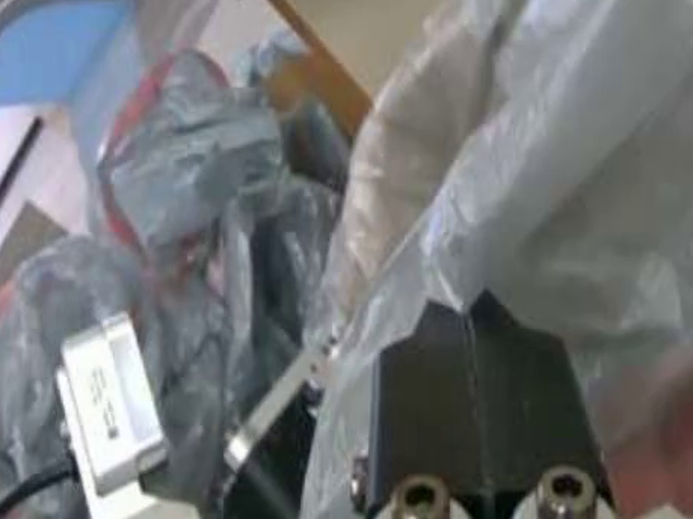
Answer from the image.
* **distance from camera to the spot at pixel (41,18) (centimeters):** 533
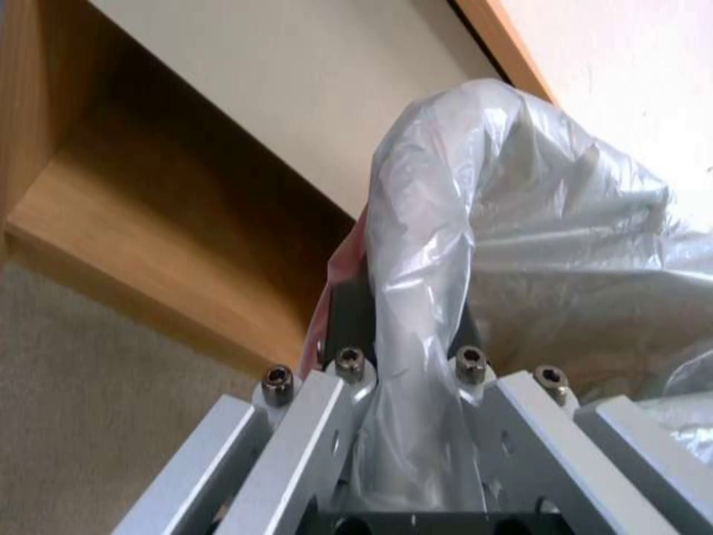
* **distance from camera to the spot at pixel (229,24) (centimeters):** 24
